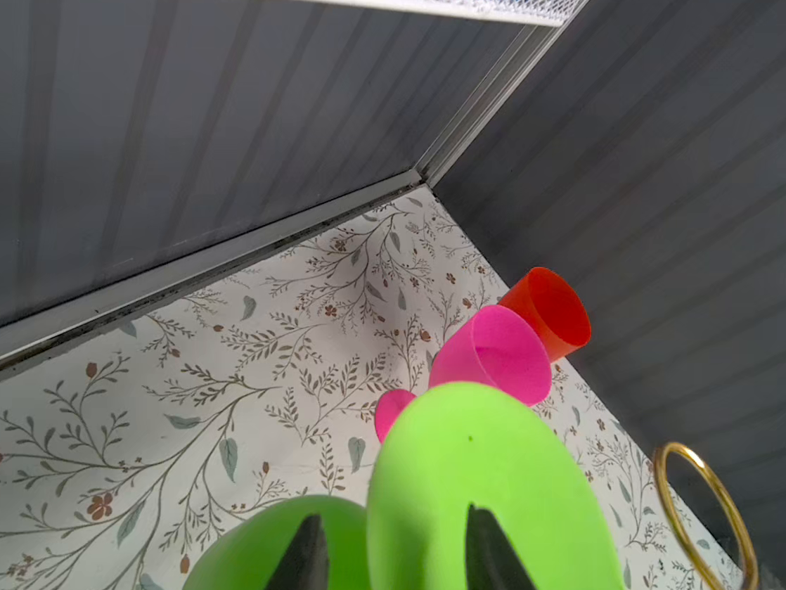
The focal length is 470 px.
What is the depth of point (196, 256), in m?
0.479
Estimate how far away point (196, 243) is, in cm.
48.1
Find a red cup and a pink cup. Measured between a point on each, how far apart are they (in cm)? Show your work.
Red cup: at (542, 289), depth ≈ 48.8 cm
Pink cup: at (495, 332), depth ≈ 42.9 cm
Difference in the image plane ≈ 7.0 cm
Depth difference = 48.8 - 42.9 = 5.9 cm
Straight-line distance = √(difference in the image plane² + depth difference²) = √(7.0² + 5.9²) = 9.2 cm
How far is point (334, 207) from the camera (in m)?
0.634
